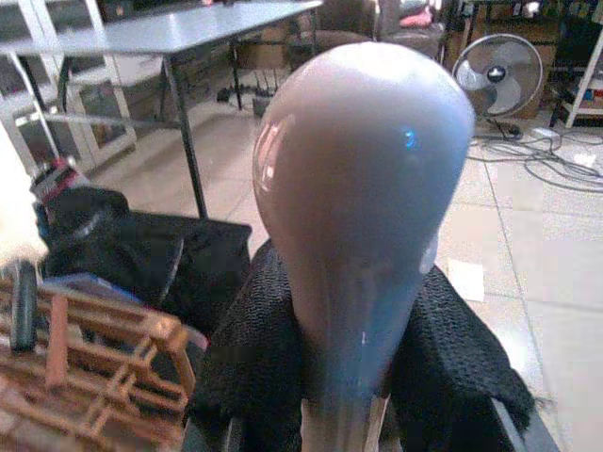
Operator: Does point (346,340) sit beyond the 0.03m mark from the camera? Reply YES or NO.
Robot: YES
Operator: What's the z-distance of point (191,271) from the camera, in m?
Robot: About 0.830m
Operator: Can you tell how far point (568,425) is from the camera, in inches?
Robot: About 32.8in
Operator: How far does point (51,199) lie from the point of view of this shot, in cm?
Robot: About 111.6cm
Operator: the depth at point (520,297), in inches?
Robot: About 44.7in
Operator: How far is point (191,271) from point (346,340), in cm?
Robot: About 81.3cm
